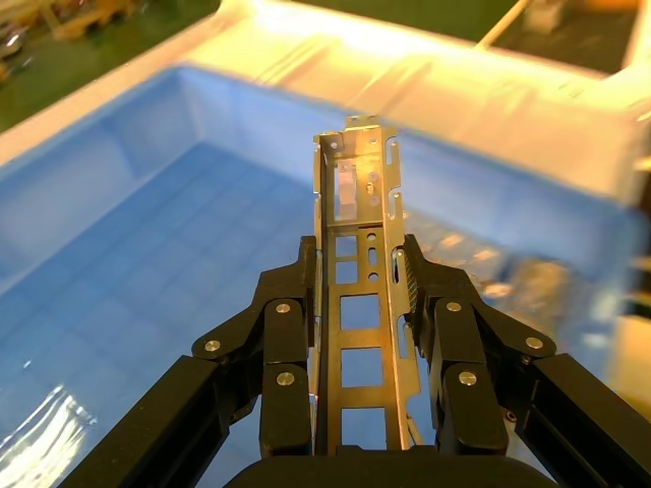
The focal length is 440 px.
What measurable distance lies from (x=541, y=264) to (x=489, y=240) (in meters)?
0.036

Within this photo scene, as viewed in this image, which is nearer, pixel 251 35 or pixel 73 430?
pixel 73 430

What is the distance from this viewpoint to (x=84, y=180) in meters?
0.331

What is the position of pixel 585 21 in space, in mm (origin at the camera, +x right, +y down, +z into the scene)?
(739, -633, 1242)

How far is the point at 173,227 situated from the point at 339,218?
0.208 m

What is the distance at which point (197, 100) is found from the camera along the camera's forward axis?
1.259 feet

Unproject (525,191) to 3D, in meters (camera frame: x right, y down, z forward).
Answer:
(0.119, -0.031, 0.262)

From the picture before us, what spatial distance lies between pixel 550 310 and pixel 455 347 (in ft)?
0.620

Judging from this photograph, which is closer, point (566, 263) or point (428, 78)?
point (566, 263)

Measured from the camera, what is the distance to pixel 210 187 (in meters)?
0.369

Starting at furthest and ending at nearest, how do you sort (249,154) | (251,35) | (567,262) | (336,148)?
(251,35), (249,154), (567,262), (336,148)

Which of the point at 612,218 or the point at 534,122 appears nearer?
the point at 612,218

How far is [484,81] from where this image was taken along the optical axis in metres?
0.466

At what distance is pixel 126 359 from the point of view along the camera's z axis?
0.272 metres

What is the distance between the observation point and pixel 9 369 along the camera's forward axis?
0.271 m

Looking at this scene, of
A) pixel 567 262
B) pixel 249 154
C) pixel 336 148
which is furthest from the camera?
pixel 249 154

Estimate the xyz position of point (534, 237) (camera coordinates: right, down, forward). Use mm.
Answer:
(132, -4, 277)

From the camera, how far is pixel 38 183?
30.2cm

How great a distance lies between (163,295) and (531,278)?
24.1cm

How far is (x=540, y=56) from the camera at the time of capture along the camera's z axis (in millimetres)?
1159

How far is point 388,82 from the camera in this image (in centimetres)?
48.1

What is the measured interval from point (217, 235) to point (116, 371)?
4.59 inches

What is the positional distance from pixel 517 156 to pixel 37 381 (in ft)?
1.299
